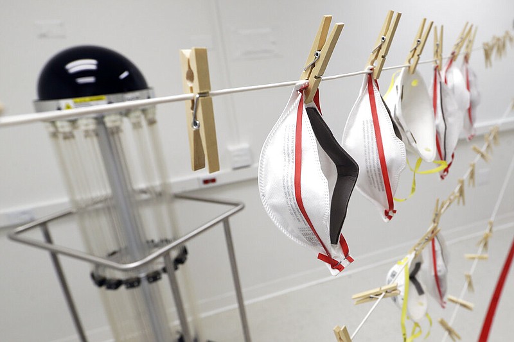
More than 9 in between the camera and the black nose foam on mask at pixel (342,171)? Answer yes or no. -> Yes.
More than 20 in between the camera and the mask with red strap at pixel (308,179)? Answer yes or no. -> No.
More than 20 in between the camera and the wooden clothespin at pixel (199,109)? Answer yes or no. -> No.
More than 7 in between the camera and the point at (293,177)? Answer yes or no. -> Yes.
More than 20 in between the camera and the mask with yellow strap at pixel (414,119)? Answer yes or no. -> No.
